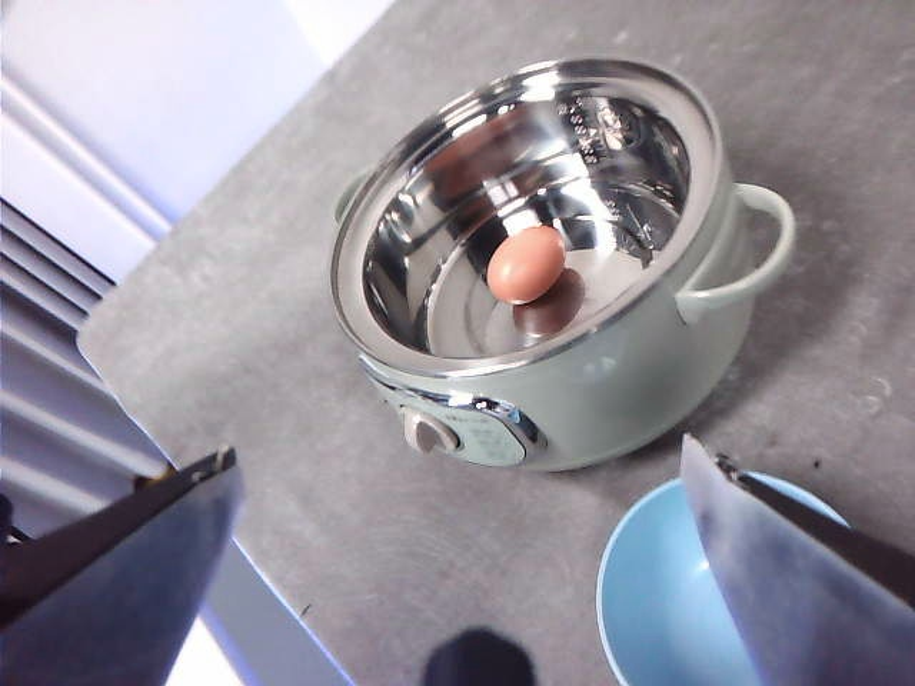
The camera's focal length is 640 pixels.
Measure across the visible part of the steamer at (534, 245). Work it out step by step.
Real size ~ 24.8 cm
Endpoints: (431, 116), (678, 424)
Size in the image = sqrt((678 - 431)**2 + (424 - 116)**2) = 395 px
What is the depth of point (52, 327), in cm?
139.3
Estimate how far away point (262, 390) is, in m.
0.58
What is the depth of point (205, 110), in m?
1.38
